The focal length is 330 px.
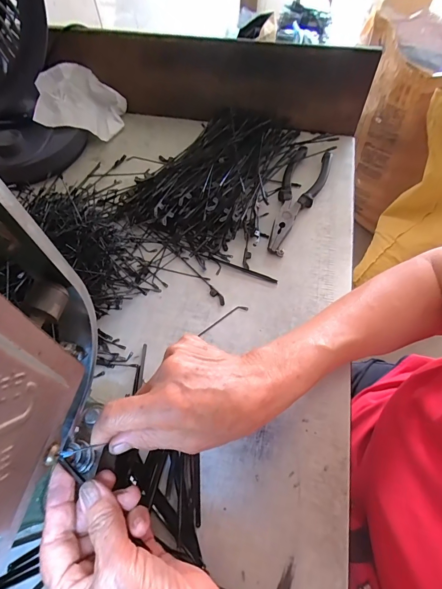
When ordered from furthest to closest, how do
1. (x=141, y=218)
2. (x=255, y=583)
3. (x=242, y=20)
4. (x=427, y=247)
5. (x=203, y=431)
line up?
1. (x=242, y=20)
2. (x=427, y=247)
3. (x=141, y=218)
4. (x=255, y=583)
5. (x=203, y=431)

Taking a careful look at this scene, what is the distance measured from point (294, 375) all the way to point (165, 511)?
0.507 ft

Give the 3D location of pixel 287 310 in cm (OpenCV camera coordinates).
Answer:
(7.3, 1.8, 36.7)

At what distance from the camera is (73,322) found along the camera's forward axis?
8.99 inches

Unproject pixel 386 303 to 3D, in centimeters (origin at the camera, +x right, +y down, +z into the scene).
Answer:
(14.0, 0.8, 28.3)

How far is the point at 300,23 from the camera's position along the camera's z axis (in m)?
1.435

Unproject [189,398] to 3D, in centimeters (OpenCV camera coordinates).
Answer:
(-2.1, 6.7, 21.6)

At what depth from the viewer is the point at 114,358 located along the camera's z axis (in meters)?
0.339

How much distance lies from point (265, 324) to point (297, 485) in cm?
15.1

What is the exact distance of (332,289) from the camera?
37.9 cm

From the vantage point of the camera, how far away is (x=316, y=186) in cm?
44.6

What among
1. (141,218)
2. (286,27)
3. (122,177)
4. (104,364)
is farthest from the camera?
(286,27)

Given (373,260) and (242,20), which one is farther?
(242,20)

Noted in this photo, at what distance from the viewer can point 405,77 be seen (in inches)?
33.77

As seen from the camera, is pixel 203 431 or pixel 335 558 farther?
pixel 335 558

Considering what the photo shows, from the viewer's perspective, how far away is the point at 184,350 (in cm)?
24.6

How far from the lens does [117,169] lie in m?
0.483

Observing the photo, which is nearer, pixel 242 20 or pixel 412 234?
pixel 412 234

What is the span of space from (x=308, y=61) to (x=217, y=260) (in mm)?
302

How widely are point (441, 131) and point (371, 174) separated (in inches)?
13.03

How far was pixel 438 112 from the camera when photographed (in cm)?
81.0

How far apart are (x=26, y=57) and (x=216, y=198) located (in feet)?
0.825
